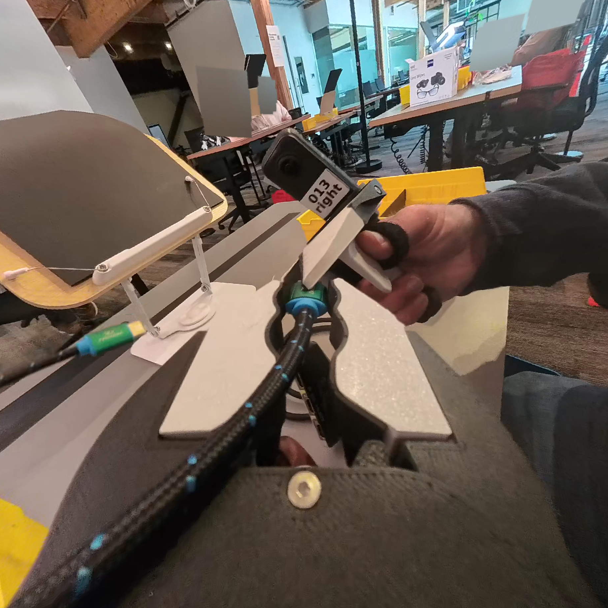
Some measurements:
shallower of the point at column 39, row 130 and the point at column 24, row 8: The point at column 39, row 130.
the point at column 31, row 48 range from camera: 3.24 metres.
the point at column 587, row 258 depth (from camera): 0.22 metres.
